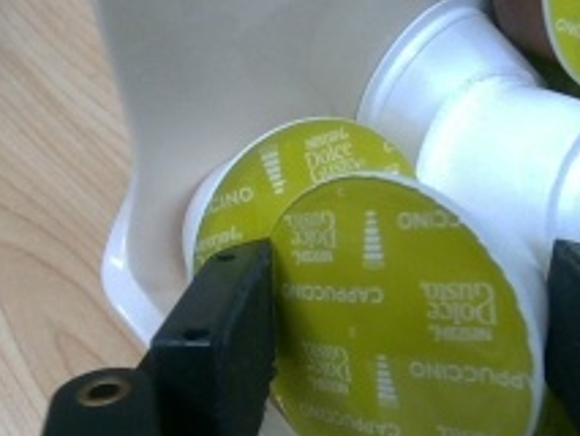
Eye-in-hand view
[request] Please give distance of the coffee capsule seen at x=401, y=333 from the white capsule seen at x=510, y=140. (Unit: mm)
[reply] Roughly 50 mm in a straight line.
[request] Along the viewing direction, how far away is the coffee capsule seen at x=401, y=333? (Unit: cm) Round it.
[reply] The coffee capsule seen at x=401, y=333 sits about 9 cm away.
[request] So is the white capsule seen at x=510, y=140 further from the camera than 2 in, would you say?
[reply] Yes
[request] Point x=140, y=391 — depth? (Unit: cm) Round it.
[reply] About 6 cm.
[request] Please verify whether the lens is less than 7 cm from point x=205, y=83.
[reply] No
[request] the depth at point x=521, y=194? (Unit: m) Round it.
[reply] About 0.11 m.
